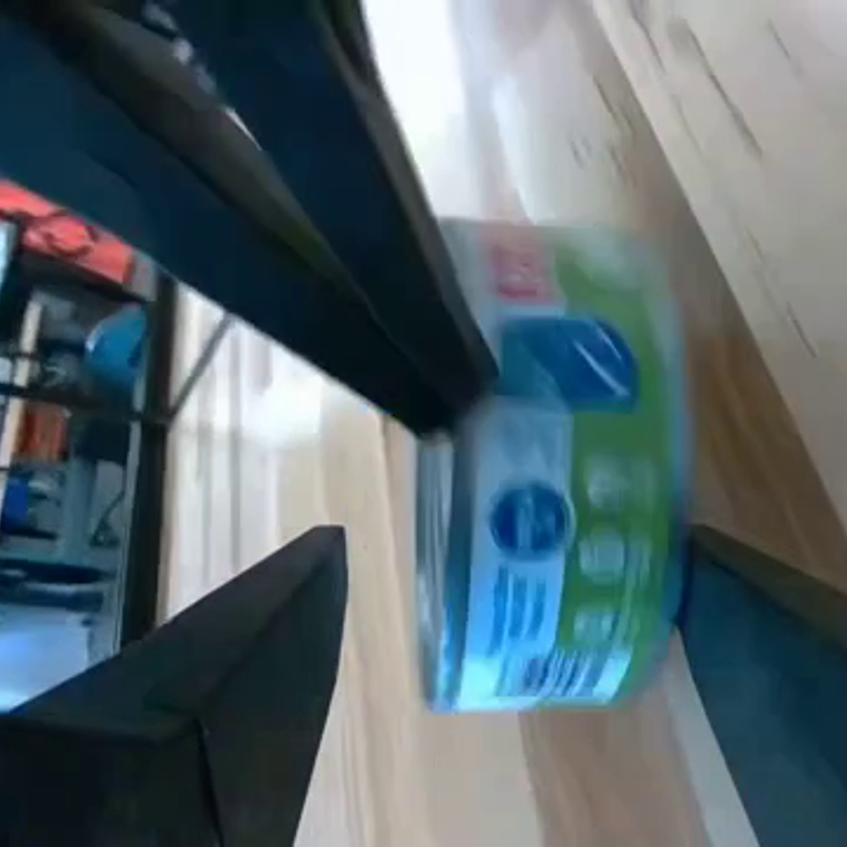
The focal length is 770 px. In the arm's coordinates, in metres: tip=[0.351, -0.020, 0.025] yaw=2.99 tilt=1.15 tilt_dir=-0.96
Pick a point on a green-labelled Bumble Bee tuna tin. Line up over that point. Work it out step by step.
Green-labelled Bumble Bee tuna tin: pixel (554, 481)
Spot straight below the gripper: (518, 563)
Offset right in the picture ≈ 0.017 m
Offset up in the picture ≈ 0.007 m
Picture right, in the arm's axes = (cos(yaw), sin(yaw)) = (cos(2.99), sin(2.99)) = (-0.989, 0.151)
Picture up, in the arm's axes = (-sin(yaw), cos(yaw)) = (-0.151, -0.989)
Move = offset right × picture right + offset up × picture up = 0.017 × (-0.989, 0.151) + 0.007 × (-0.151, -0.989) = (-0.018, -0.004) m
Target = tip + move = (0.351, -0.020) + (-0.018, -0.004) = (0.333, -0.024) m
Length of the move = √((-0.018)² + (-0.004)²) = 0.018 m
Lined up before moving (within 0.02 m)? 0.018 < 0.02, so yes
